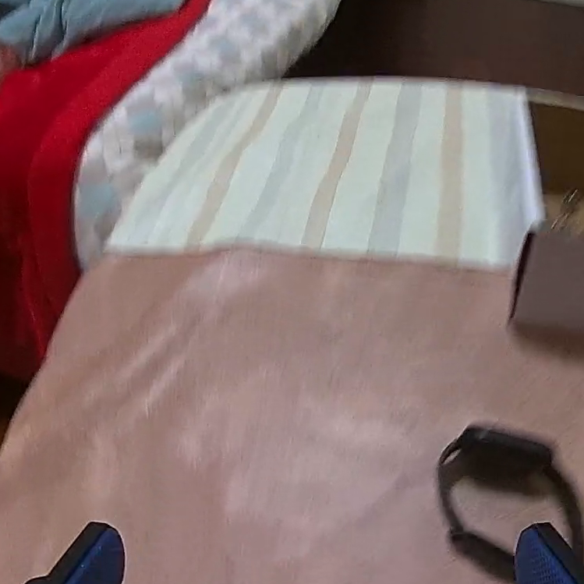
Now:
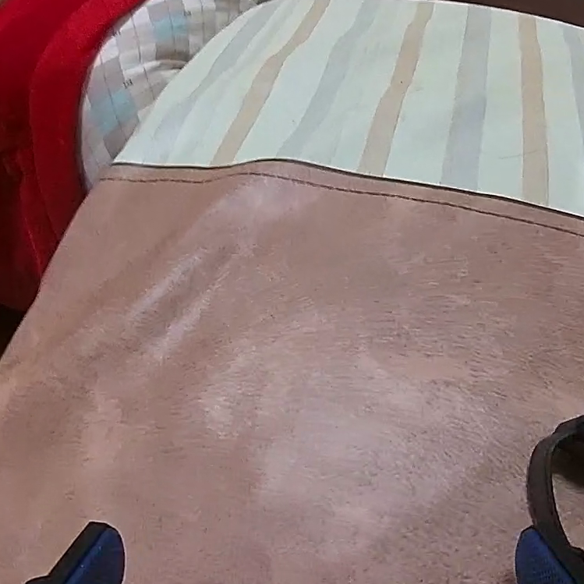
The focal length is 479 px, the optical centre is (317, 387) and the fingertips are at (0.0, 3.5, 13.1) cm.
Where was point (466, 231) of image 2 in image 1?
[388, 287]
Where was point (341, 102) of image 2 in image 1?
[289, 185]
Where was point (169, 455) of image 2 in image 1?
[154, 484]
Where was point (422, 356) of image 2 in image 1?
[351, 394]
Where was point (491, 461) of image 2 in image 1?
[407, 473]
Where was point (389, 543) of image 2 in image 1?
[328, 544]
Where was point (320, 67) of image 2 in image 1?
[272, 155]
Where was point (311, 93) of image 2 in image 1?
[264, 179]
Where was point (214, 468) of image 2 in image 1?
[189, 493]
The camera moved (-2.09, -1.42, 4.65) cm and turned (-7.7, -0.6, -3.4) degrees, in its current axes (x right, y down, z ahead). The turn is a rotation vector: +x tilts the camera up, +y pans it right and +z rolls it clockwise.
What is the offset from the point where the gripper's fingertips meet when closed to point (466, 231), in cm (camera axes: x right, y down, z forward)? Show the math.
In image 1: (388, 287)
Lens distortion: too large to triangulate
Depth by eye ≈ 19.3 cm
Right of the camera ≈ 6.5 cm
Down from the camera ≈ -6.8 cm
Offset = (right, down, depth) − fingertips = (6.5, -6.8, 19.3) − (0.0, 3.5, 13.1) = (6.5, -10.3, 6.2) cm
Would closing now pinch that exact spot? no
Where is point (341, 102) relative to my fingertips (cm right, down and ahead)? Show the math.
In image 1: (289, 185)
Lens distortion: too large to triangulate
Depth by eye ≈ 23.4 cm
Right of the camera ≈ 1.4 cm
Down from the camera ≈ -15.9 cm
Offset = (right, down, depth) − fingertips = (1.4, -15.9, 23.4) − (0.0, 3.5, 13.1) = (1.4, -19.4, 10.3) cm
Would closing now pinch that exact spot? no
